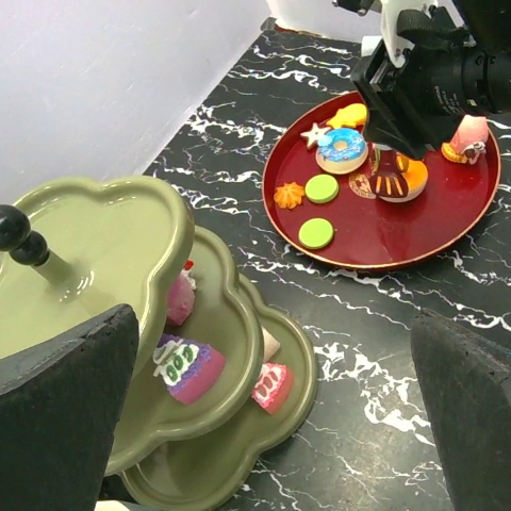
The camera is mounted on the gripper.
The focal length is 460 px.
gap fingertips the round red tray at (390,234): 0.438 metres
the pink cake slice at (190,362) left/right of gripper: Left
end effector approach distance the pink cake slice at (190,362): 0.089 metres
